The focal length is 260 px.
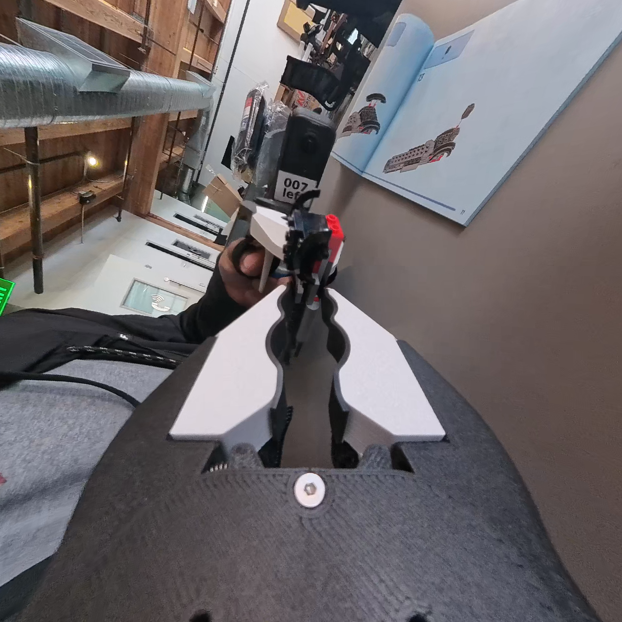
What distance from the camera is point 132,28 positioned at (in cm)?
352.8

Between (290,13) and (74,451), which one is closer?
(74,451)

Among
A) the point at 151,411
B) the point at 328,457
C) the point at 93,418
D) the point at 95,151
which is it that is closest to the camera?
the point at 151,411

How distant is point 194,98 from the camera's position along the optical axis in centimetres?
488.5

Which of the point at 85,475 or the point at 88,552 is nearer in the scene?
the point at 88,552

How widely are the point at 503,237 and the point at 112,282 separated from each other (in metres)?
4.946

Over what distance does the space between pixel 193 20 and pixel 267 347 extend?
25.048 ft

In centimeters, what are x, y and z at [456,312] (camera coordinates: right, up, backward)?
(7.3, -0.1, -13.0)

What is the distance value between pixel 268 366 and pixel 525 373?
0.094 meters

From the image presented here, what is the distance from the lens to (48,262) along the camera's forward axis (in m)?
3.819

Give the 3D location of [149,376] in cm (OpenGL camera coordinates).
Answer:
(-17.6, -7.2, -28.5)

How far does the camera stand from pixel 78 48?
226.6 cm

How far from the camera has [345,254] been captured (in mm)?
272

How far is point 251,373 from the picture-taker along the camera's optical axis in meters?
0.080

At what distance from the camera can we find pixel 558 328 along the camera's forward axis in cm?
9.2

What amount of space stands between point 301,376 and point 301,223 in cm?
18.0

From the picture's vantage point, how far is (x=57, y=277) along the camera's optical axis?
12.240ft

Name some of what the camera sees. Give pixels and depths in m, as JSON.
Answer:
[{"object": "open instruction booklet", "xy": [437, 118], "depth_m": 0.201}, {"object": "brown table", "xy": [471, 336], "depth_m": 0.119}, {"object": "Lego assembly", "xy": [316, 249], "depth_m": 0.121}]
